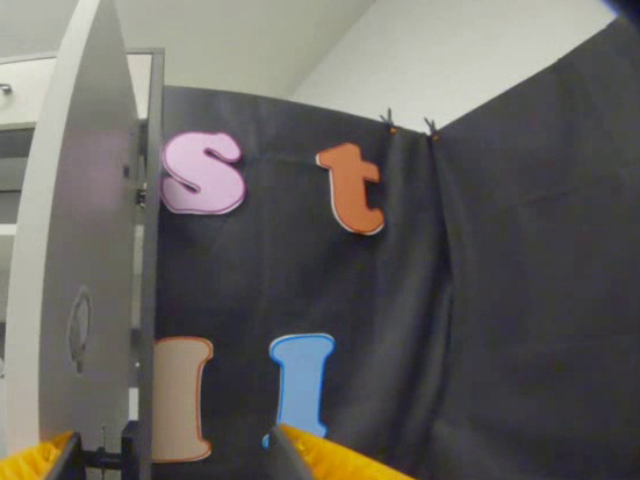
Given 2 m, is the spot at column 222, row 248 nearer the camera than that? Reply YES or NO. YES
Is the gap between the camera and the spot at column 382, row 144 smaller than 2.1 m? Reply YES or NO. YES
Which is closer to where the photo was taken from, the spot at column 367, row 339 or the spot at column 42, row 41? The spot at column 367, row 339, I think.
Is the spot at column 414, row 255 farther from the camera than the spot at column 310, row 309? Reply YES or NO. YES
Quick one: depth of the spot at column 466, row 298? I'd say 0.945 m.
